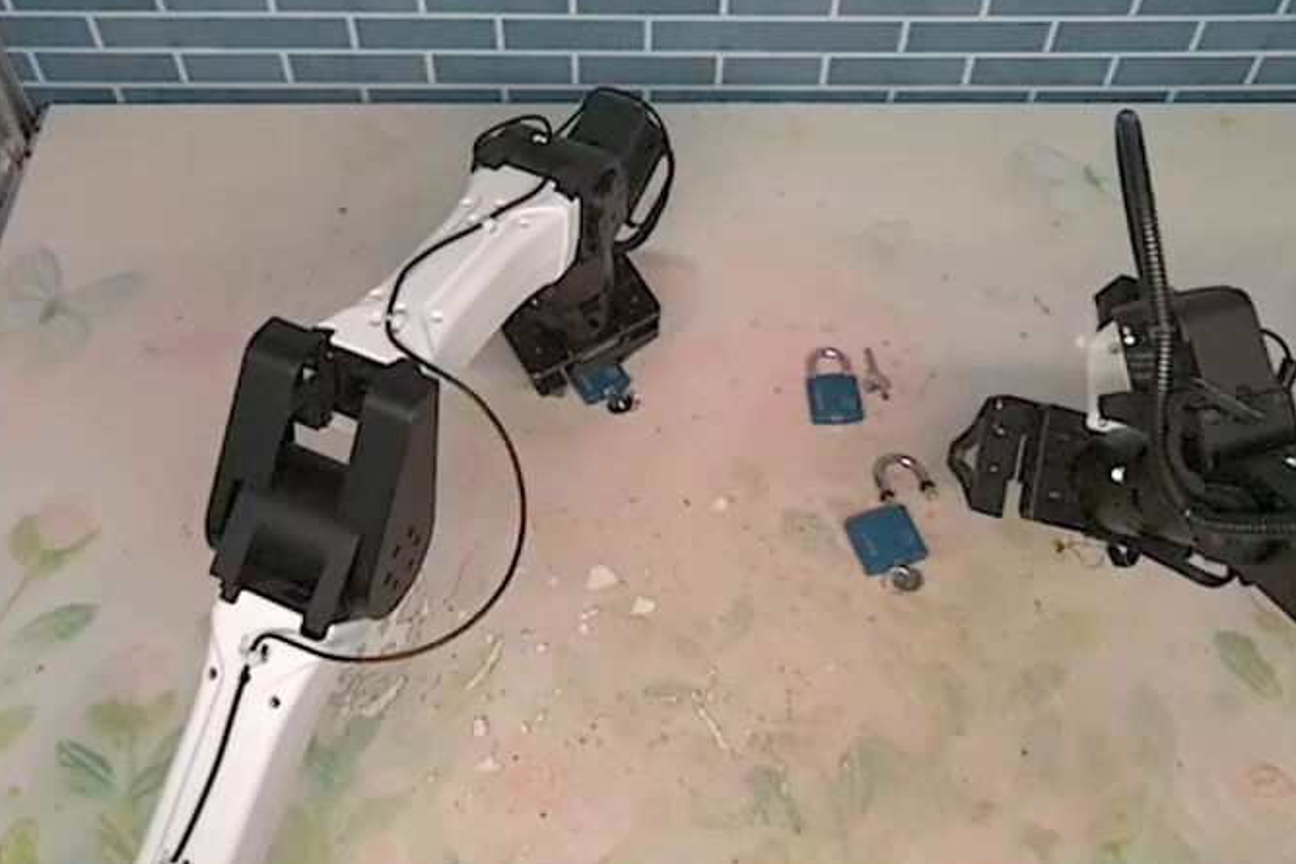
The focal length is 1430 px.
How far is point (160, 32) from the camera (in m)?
1.20
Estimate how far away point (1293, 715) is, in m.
0.91
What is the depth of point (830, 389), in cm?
105.4
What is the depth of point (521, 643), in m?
0.94
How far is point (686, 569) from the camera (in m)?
0.97
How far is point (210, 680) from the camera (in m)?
0.67
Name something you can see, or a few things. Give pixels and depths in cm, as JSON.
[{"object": "right blue padlock", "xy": [886, 538], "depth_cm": 97.3}]
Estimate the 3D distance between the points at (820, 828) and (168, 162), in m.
0.75
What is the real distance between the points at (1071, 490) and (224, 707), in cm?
45.2
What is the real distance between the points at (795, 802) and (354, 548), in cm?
36.6
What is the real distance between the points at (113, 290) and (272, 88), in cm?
23.7
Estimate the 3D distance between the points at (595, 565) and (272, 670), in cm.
33.8
